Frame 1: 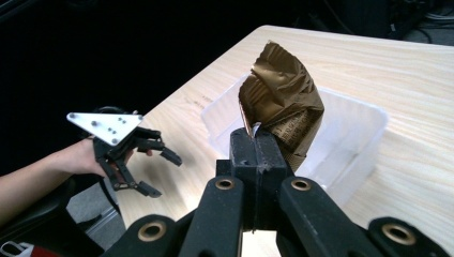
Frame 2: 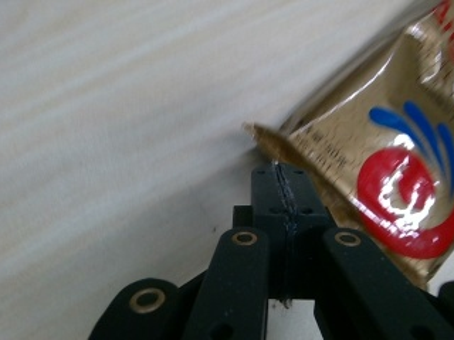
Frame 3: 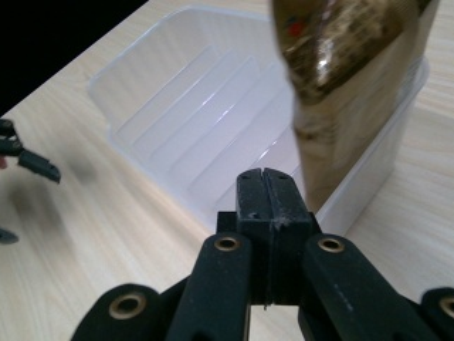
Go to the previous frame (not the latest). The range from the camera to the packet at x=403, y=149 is 134 millimeters.
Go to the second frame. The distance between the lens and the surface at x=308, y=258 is 74 millimeters.
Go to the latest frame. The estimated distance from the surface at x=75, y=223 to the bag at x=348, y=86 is 290 millimeters.
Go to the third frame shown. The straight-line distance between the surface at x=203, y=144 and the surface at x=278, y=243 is 228 millimeters.
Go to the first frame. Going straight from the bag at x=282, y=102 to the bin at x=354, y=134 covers 253 millimeters.
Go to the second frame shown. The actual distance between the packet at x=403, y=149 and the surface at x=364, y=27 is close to 78 millimeters.
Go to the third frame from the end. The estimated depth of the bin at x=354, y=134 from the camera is 305 millimeters.
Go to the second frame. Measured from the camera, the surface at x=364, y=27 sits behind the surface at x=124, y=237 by 37 millimeters.
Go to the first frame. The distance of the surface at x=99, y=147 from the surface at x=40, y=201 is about 233 millimeters.
